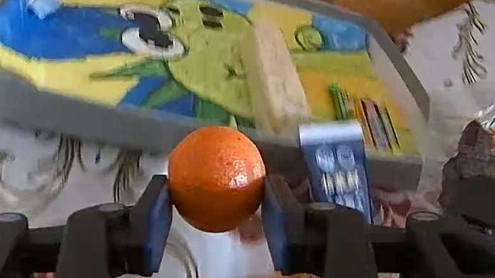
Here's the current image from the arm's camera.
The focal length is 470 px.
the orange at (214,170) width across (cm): 2.9
